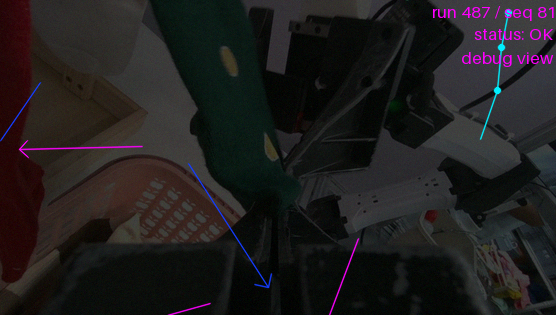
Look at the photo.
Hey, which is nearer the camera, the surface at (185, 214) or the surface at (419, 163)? the surface at (185, 214)
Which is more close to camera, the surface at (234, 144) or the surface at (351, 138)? the surface at (234, 144)
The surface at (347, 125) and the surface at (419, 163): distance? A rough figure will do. about 68 centimetres
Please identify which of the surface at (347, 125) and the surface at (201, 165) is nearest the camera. the surface at (347, 125)
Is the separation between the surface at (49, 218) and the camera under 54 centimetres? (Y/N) Y
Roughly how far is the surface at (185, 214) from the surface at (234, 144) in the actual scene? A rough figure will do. about 27 centimetres
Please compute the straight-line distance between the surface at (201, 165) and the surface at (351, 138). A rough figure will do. about 44 centimetres
